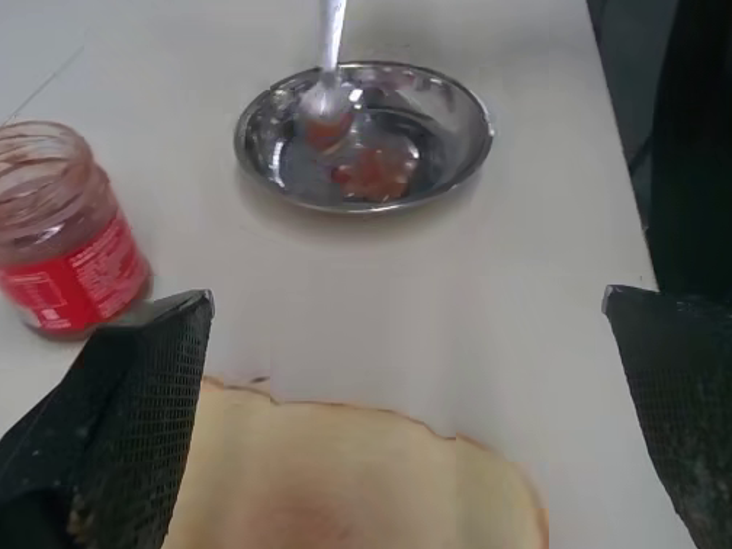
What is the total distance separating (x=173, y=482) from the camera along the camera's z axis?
0.082 metres

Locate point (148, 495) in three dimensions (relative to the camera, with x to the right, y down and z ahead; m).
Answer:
(-0.027, 0.028, 0.072)

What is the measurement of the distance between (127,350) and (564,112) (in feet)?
1.111

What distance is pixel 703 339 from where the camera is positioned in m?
0.075

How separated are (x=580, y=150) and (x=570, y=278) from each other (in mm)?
101

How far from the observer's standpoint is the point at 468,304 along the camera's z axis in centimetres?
25.4

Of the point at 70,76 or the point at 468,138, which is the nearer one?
the point at 468,138

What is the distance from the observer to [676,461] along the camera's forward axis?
8.1cm

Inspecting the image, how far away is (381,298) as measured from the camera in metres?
0.258

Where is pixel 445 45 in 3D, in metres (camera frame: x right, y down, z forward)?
(0.058, -0.168, 0.413)

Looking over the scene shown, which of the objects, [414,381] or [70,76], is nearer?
[414,381]

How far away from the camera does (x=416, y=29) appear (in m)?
0.430

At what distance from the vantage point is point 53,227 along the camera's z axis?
0.675 ft

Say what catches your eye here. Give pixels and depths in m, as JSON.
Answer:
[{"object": "small silver spoon", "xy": [330, 54], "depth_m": 0.308}]

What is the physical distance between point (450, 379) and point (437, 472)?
1.70 inches

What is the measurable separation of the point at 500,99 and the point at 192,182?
7.79 inches

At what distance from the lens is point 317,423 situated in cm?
20.5

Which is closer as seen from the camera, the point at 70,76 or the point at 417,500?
the point at 417,500
